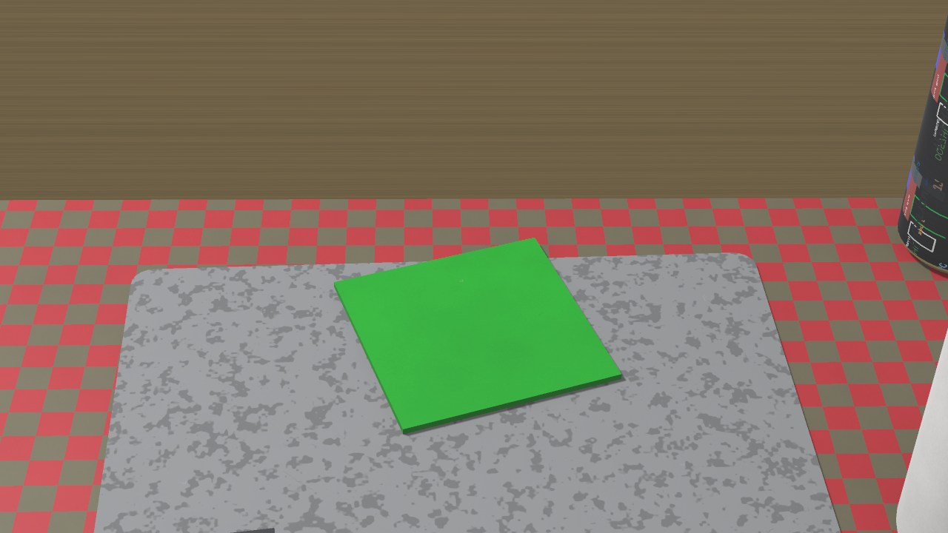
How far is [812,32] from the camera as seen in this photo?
1.077 m

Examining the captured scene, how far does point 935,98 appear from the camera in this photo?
63.6 centimetres

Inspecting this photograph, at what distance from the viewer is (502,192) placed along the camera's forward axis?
115.6cm

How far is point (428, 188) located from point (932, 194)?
0.546m

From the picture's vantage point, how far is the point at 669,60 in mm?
1088

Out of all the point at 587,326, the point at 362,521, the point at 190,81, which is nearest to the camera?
the point at 362,521

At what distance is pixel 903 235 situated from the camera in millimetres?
679

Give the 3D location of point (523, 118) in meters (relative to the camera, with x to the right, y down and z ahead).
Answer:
(0.035, -0.103, 1.115)

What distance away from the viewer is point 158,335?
2.074 ft

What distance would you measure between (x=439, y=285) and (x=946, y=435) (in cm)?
22.2

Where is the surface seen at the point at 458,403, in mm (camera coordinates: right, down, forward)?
(-6, 52, 602)

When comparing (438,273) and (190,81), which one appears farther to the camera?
(190,81)

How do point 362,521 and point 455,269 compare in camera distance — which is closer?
point 362,521

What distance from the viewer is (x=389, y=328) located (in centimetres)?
63.4

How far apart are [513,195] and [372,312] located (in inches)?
20.72

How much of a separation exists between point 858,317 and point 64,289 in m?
0.324

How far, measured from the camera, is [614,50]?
108.2 centimetres

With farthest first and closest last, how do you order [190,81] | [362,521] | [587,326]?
[190,81] → [587,326] → [362,521]

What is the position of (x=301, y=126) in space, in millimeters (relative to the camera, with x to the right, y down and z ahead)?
(-120, -97, 1114)

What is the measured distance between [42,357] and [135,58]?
1.602ft

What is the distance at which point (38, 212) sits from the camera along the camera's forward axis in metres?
0.693

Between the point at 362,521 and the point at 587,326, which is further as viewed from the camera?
the point at 587,326

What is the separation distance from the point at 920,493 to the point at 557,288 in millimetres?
177
